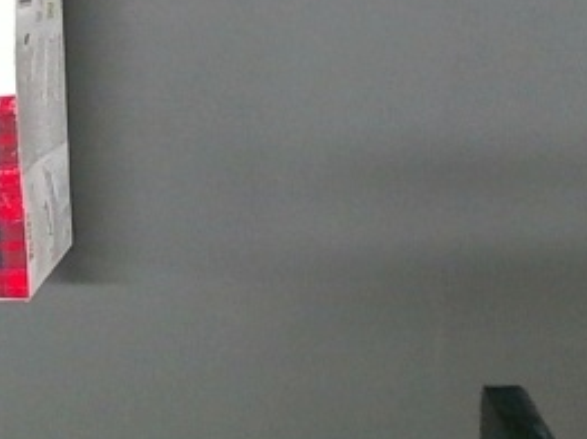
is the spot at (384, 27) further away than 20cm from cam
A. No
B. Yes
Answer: B
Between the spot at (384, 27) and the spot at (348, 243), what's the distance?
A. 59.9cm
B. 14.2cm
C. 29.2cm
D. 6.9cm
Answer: B
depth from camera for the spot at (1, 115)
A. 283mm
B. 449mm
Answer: B
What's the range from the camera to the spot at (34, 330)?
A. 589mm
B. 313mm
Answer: A
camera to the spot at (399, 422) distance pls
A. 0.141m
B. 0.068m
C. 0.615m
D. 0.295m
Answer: C
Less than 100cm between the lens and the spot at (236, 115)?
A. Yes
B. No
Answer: A
